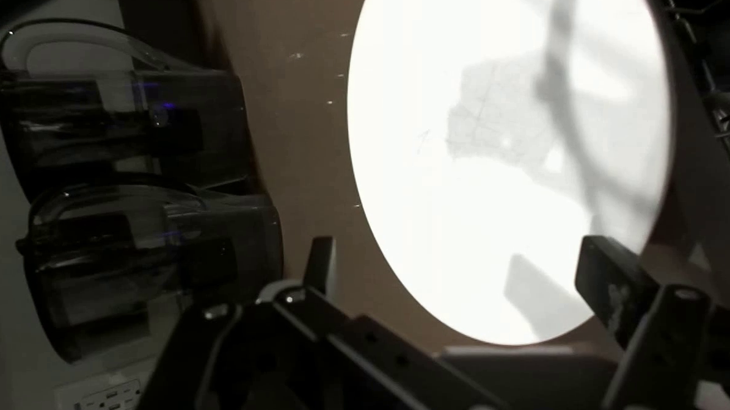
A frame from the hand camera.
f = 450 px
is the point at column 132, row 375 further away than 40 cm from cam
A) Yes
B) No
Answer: A)
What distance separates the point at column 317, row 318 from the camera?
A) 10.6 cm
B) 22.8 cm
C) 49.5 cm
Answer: A)
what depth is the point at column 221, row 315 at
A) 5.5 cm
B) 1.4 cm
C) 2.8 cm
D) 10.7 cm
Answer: D)
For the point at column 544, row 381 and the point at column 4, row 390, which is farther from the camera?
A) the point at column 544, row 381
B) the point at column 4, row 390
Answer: B)
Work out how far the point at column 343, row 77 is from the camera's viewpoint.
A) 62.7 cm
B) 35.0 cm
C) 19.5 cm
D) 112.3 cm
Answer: B)
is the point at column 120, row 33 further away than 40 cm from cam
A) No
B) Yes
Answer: B)
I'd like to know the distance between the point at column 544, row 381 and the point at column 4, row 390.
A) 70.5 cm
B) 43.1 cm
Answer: A)
